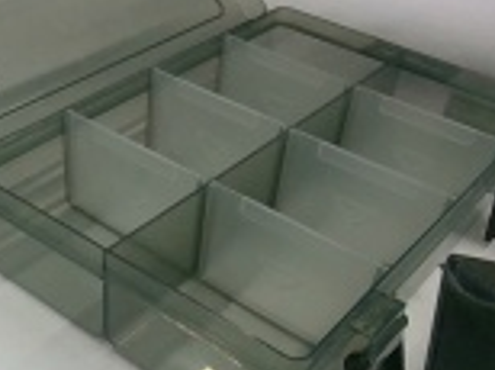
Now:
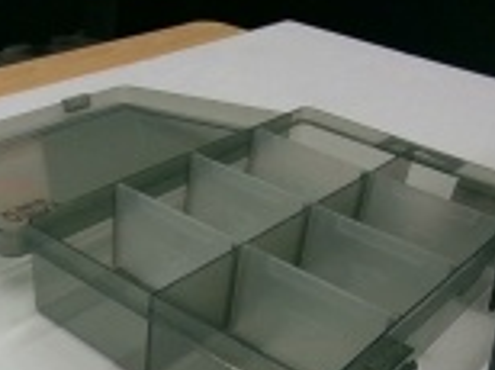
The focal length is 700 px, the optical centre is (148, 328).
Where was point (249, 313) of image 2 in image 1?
[220, 258]
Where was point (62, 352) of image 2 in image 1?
[12, 310]
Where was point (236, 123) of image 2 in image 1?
[205, 27]
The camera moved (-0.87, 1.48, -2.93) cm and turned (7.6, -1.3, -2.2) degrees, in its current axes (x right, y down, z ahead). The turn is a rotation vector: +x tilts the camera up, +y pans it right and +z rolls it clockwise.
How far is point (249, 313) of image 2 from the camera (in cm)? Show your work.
Same point in image 1: (220, 258)
Lens distortion: small
With the camera's turn undone = (220, 258) rotated by (-7.6, 1.3, 2.2) degrees = (237, 354)
Shift in y = 354 - 313 = 41 px
Pixels from centre = 354 - 328 = 26 px
Depth = (focal length * move down - pixels from centre * move ahead) / shift = (700 * 1.48 - 26 * (-2.93)) / 41 = (1036 - (-76.18)) / 41 = 1112.18 / 41 = 27.1 cm
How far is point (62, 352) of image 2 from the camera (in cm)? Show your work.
Same point in image 1: (12, 310)
Lens distortion: small
With the camera's turn undone = (12, 310) rotated by (-7.6, 1.3, 2.2) degrees = (27, 398)
Shift in y = 398 - 352 = 46 px
Pixels from centre = 398 - 328 = 70 px
Depth = (focal length * move down - pixels from centre * move ahead) / shift = (700 * 1.48 - 70 * (-2.93)) / 46 = (1036 - (-205.1)) / 46 = 1241.1 / 46 = 27.0 cm
